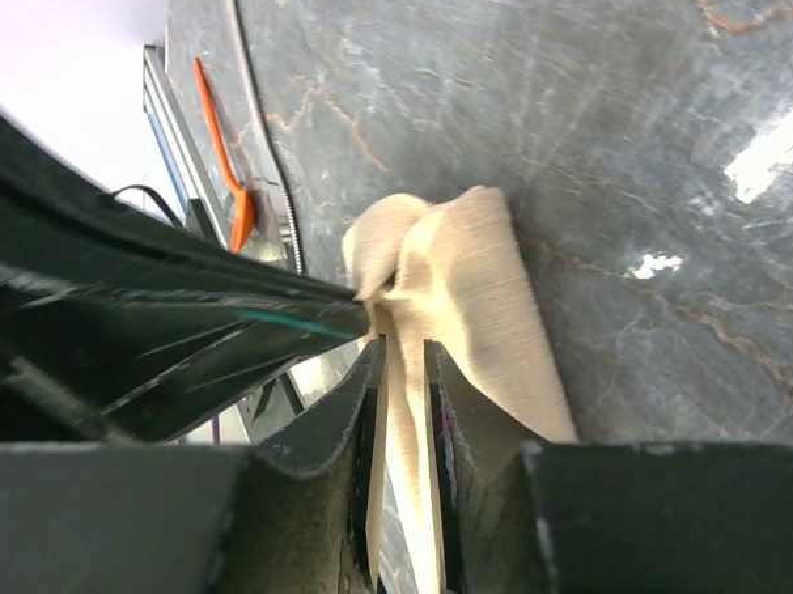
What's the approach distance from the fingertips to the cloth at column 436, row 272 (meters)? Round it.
0.02 m.
